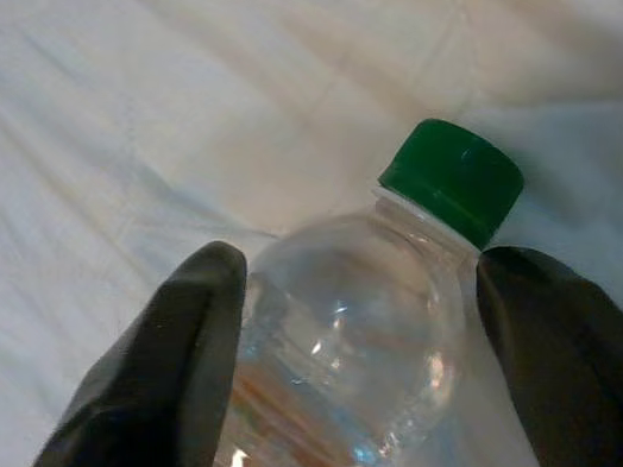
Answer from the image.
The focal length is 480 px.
**Question:** Relative to the camera, where is the bottle? Axes are x right, y down, z forward; units are centimeters.
**Answer:** (0.6, 2.7, 10.3)

